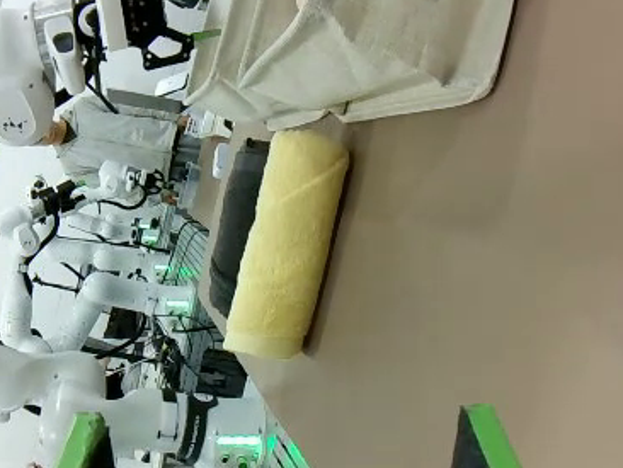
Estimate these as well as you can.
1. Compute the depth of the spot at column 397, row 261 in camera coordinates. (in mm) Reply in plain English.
About 458 mm from the camera.
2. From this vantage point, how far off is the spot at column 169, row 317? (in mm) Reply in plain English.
The camera is 2172 mm from the spot at column 169, row 317.
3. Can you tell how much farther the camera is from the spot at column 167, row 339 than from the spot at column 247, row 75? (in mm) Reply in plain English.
Around 1759 mm deeper.
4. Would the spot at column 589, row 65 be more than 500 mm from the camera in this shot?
No
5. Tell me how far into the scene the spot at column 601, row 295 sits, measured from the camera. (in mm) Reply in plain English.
The spot at column 601, row 295 sits about 263 mm away.
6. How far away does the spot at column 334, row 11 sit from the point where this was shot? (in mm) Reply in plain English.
Roughly 337 mm.
